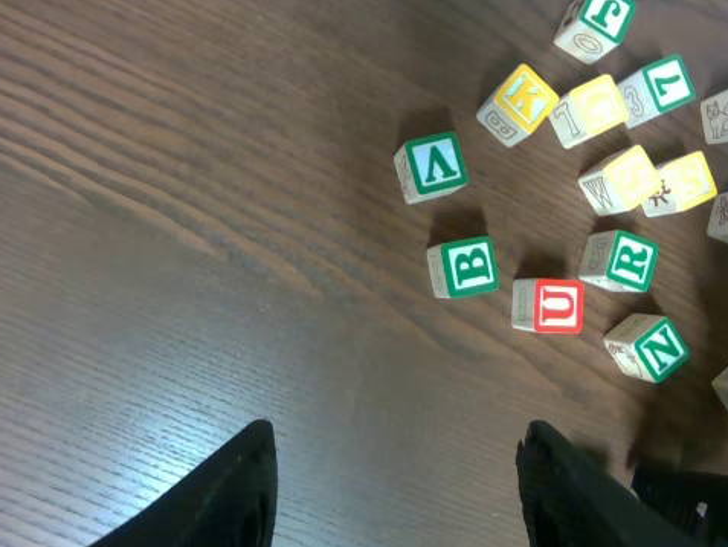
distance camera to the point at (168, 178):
27.9 centimeters
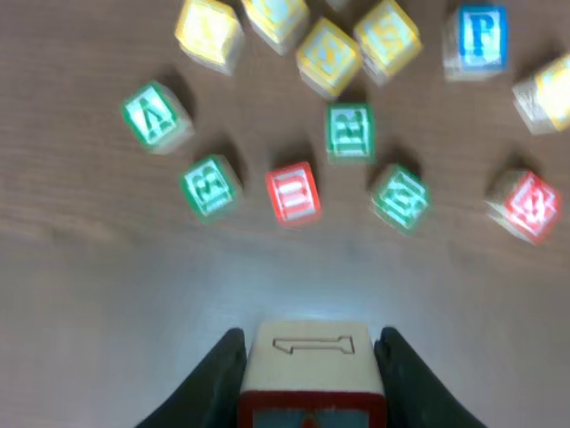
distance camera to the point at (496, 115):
26.9 centimeters
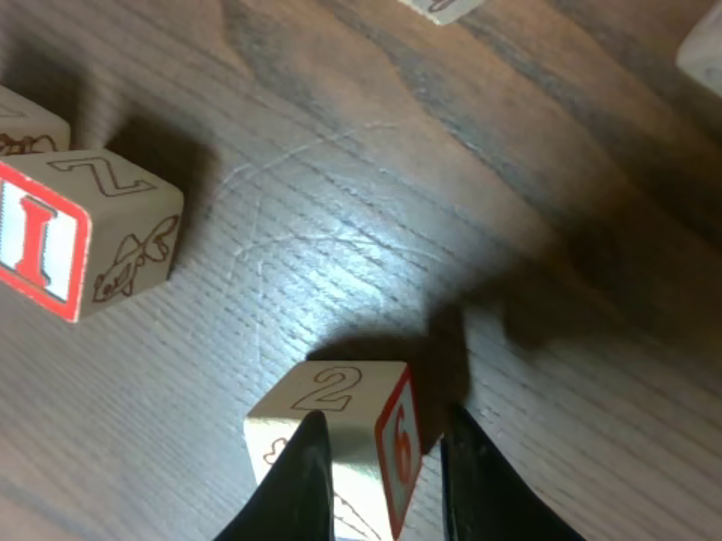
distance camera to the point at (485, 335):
11.2 centimeters
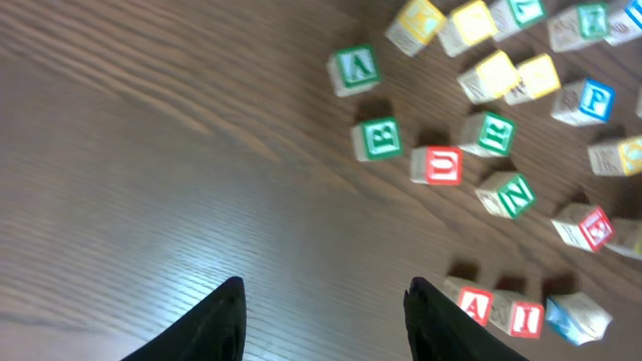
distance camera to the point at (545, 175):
31.4 centimeters
